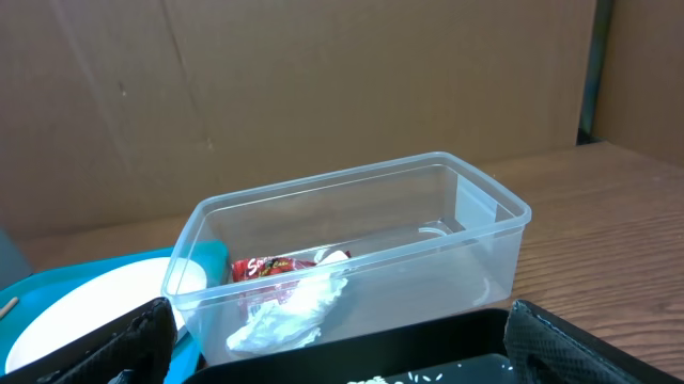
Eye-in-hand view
> Please verify whether the lens is less than 40 centimetres from point (79, 136).
no
> If I'm looking through this camera, how far away is point (200, 155)? Write numbers in words.
fifty-nine centimetres
> What is the true 3D distance from point (200, 155) to point (569, 100)? Write numbers in words.
sixty-five centimetres
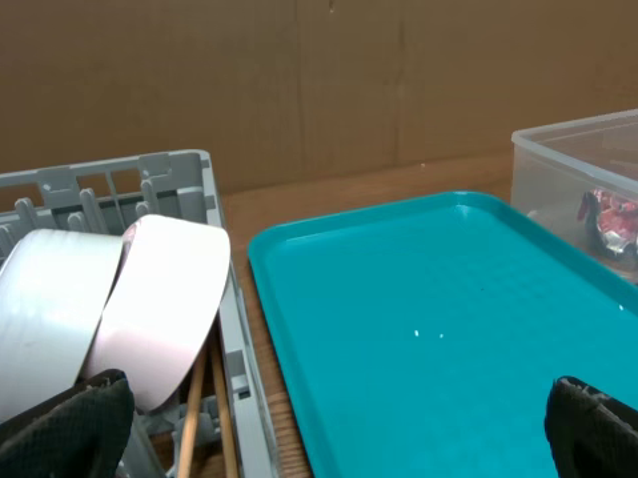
> Please verify whether the lens is less than 50 centimetres from point (91, 340).
yes
> If I'm looking through this camera, how far away is point (625, 313)? Write numbers in words.
thirty-four centimetres
> What is the true 3D distance from point (528, 32) to point (625, 313)? Write numbers in words.
forty-five centimetres
